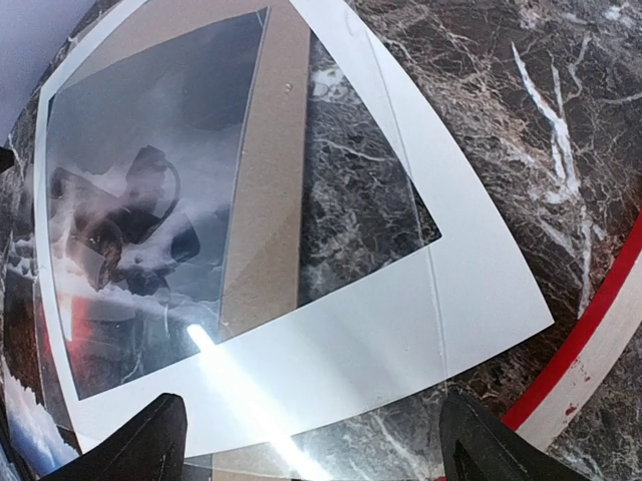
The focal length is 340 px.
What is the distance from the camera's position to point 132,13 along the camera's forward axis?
0.820 ft

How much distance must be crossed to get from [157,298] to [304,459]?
4.39 inches

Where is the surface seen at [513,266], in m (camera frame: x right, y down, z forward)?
(0.077, 0.010, 0.115)

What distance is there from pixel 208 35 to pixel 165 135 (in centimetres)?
7.7

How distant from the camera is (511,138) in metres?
0.124

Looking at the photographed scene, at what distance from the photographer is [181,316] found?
165mm

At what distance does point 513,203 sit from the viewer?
12.1 centimetres

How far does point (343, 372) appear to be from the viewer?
0.429 feet

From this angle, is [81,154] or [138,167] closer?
[138,167]

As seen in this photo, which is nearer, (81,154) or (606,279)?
(606,279)

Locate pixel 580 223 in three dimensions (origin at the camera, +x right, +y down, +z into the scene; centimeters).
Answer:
(10.8, -0.7, 10.9)

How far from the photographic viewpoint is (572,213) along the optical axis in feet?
0.365

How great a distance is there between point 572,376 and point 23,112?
1.911 ft

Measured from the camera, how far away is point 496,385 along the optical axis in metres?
0.113

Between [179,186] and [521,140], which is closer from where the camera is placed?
[521,140]

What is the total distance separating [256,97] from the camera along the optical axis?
0.560 feet

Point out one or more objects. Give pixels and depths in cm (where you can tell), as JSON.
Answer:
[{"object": "brown backing board", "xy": [266, 180], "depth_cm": 15.9}, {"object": "clear glossy sheet", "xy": [401, 441]}]

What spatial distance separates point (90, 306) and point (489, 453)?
23.1 cm
